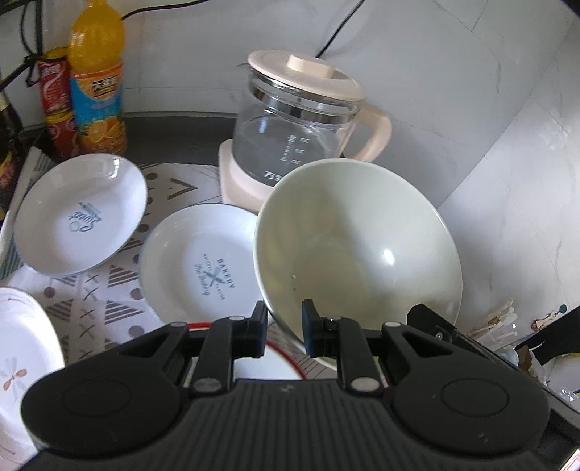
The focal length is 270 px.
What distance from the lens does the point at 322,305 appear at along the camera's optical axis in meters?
0.198

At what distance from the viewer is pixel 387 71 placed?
0.415 meters

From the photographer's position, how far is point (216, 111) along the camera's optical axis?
429 millimetres

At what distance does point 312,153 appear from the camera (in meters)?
0.306

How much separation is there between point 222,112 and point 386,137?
0.283 m

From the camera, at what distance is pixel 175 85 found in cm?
36.1

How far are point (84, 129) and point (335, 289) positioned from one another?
1.290ft

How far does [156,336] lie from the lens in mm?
81

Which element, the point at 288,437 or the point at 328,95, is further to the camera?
the point at 328,95

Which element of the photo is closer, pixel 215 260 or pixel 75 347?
pixel 75 347

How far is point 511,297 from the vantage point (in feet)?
2.036

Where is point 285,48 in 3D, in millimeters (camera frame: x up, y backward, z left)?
(309, -352, 3)

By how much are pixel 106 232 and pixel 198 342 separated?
0.288 m

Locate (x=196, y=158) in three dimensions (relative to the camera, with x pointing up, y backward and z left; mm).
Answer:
(133, -402, 145)

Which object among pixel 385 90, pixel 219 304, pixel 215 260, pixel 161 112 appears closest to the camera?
pixel 219 304

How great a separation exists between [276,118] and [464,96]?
1.760 ft

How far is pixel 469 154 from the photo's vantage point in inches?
26.63
